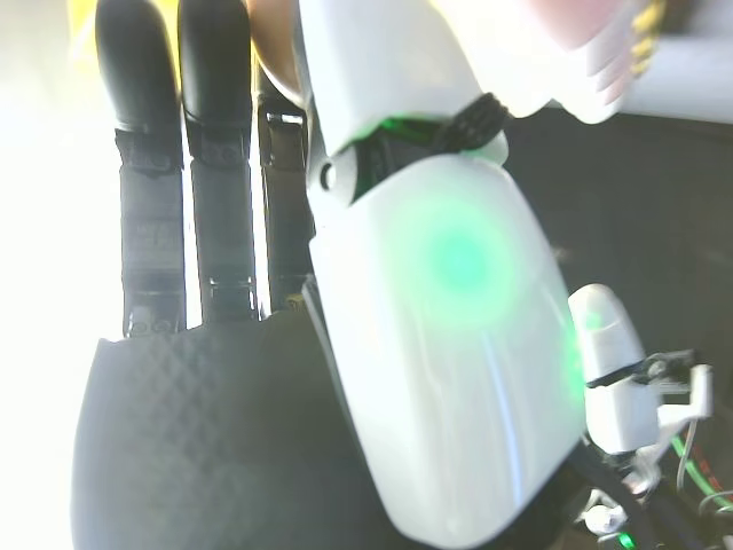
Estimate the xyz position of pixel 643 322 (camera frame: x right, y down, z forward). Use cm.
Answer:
(50.1, 6.8, 64.8)

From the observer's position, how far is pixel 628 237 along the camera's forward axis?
0.605 m

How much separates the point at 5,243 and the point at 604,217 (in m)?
0.777

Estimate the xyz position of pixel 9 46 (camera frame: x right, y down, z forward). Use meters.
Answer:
(-0.303, -0.201, 0.284)

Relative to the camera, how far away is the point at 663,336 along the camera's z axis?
0.646 meters

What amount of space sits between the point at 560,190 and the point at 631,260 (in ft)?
0.572

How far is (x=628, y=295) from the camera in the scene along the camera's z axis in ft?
2.098

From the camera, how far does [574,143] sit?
577mm

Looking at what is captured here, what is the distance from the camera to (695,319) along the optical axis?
621 mm

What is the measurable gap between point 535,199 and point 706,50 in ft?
1.358

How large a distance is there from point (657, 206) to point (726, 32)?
0.459m

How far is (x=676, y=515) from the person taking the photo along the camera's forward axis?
9.30 inches

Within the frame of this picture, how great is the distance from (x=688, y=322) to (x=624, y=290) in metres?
0.128

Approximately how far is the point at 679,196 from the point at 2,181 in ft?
2.781

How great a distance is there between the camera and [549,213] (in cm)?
63.7

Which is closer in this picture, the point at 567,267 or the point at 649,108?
the point at 649,108

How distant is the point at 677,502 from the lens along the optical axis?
24.1 cm

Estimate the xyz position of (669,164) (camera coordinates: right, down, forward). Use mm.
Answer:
(467, -189, 544)

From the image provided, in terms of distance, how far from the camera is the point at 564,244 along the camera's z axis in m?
0.646
